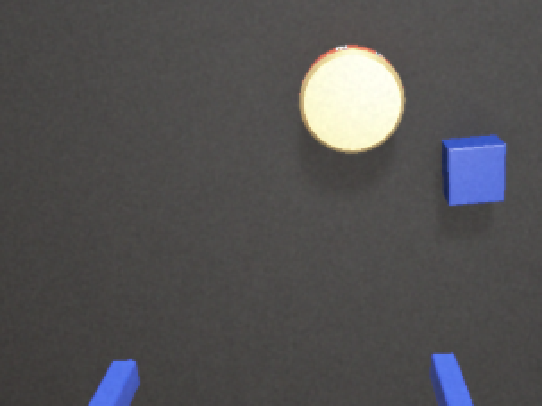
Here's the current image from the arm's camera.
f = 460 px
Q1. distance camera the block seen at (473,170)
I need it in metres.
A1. That's 0.370 m.

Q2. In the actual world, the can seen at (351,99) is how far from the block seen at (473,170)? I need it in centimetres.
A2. 12.2 cm

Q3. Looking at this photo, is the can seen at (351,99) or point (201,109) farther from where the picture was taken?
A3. Point (201,109) is deeper.

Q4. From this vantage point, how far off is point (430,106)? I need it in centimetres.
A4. Roughly 38.0 cm from the viewpoint.

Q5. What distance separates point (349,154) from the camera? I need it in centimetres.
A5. Depth: 41.0 cm.

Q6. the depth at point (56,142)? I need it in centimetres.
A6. 44.5 cm.

